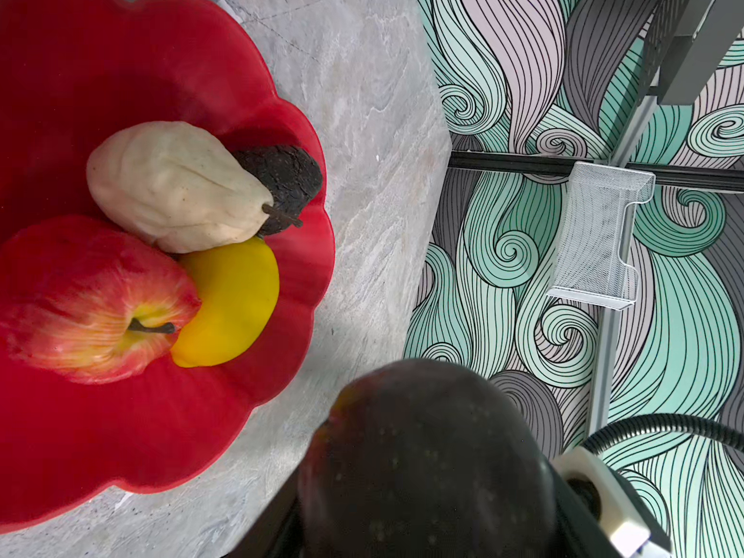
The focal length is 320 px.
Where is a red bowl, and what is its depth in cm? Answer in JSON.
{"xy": [85, 63], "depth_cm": 14.6}
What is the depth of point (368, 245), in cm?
47.5
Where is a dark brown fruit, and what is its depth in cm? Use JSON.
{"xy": [424, 475], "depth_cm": 5.8}
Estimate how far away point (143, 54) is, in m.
0.160
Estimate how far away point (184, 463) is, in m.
0.205
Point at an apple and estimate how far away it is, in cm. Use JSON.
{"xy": [85, 301], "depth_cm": 12.8}
